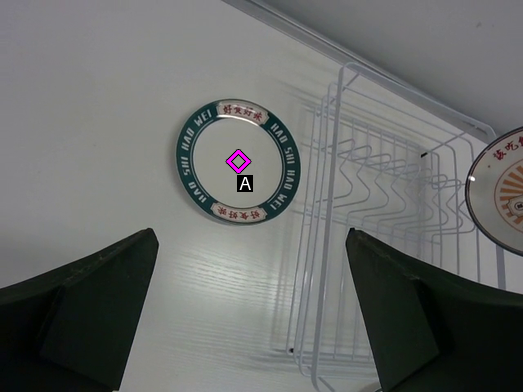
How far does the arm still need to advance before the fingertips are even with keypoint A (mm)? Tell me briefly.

The gripper's remaining advance to be level with keypoint A is 246 mm.

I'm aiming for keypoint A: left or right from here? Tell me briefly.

To line up with keypoint A, the gripper must shift left.

